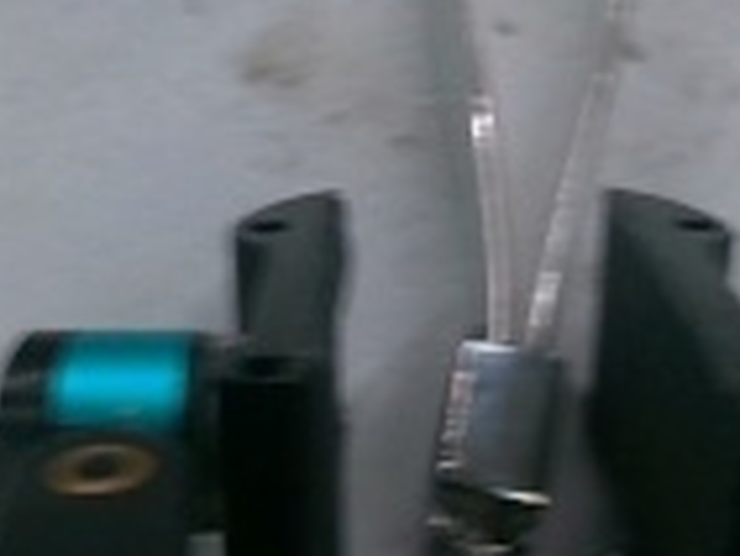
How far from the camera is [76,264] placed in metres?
0.117

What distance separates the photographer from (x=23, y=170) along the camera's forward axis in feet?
0.398

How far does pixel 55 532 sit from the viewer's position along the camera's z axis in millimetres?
63

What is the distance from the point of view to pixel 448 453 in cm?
9.3

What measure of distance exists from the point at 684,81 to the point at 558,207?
0.021 meters

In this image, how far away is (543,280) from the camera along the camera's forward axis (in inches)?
4.50

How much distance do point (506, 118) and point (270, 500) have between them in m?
0.061

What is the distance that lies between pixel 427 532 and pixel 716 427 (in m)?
0.039

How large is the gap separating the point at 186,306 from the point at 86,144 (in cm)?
2.2

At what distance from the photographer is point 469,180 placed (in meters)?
0.119

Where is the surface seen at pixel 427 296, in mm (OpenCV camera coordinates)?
(6, 2, 114)

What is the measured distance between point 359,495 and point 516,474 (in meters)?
0.020

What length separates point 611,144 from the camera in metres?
0.121

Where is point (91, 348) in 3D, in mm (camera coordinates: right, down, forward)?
(-20, 5, 83)

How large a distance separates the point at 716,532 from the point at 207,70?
0.251 ft

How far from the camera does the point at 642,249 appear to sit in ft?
0.283

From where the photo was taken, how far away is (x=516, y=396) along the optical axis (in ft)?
0.309

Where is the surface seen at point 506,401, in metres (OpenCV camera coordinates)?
(0.011, 0.010, 0.094)
